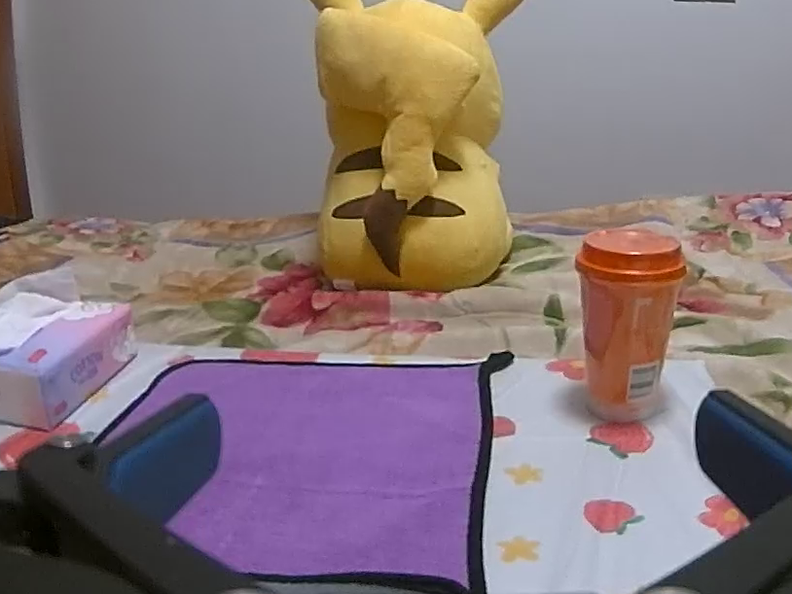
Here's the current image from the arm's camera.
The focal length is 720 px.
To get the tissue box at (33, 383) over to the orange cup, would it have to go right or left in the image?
right
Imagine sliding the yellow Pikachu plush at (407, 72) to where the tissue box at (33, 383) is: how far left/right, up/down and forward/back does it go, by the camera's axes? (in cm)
left: 27.1 centimetres, down: 29.1 centimetres, back: 30.0 centimetres
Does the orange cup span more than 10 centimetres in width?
no
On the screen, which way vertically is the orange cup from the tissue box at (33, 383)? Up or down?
up
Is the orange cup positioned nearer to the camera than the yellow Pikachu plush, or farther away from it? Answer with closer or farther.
closer
